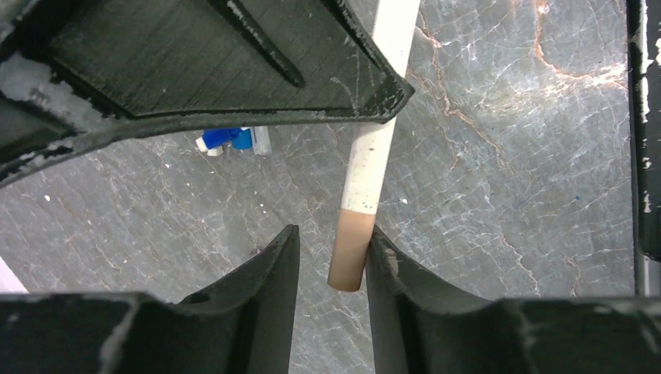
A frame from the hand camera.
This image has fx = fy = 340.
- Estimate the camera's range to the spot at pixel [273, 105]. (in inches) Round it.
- Roughly 4 inches.
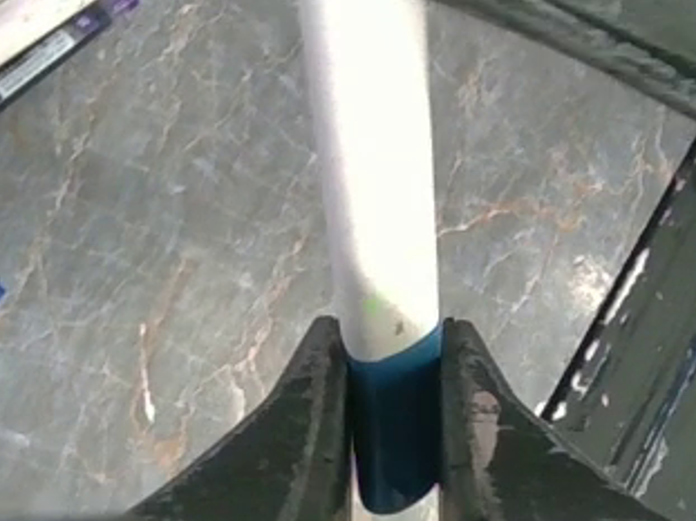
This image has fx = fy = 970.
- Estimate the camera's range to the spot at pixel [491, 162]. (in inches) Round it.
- Roughly 16 inches.
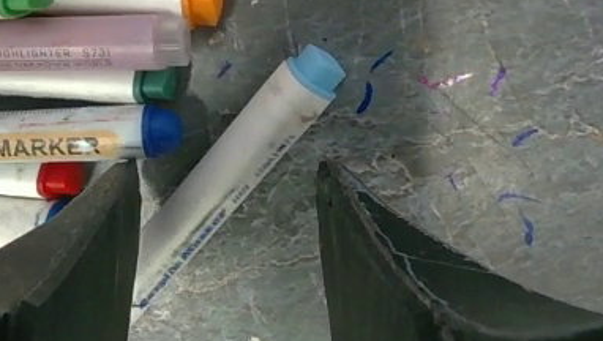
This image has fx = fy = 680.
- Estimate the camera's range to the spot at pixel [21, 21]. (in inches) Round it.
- Roughly 5 inches.
